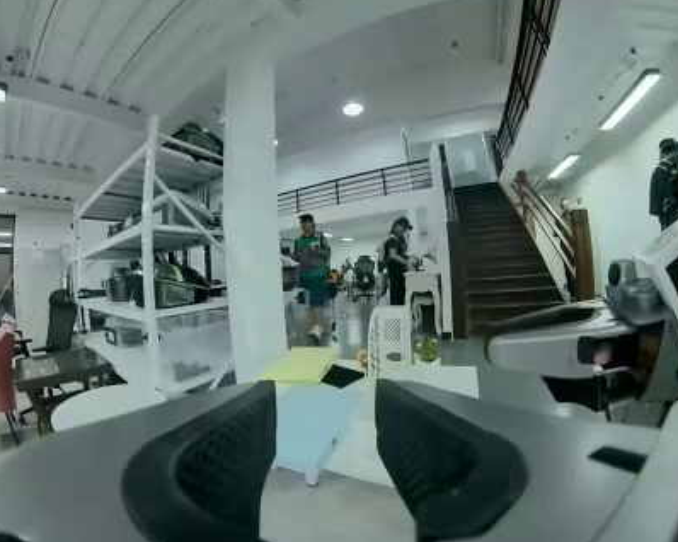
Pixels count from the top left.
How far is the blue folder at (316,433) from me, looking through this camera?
Approx. 559 millimeters
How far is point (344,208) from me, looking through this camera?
Approx. 7389 millimeters
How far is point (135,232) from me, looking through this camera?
Approx. 1049 millimeters
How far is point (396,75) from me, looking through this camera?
Approx. 5476 millimeters
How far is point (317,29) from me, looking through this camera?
Approx. 1215 millimeters
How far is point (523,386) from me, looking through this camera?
Approx. 1587 millimeters
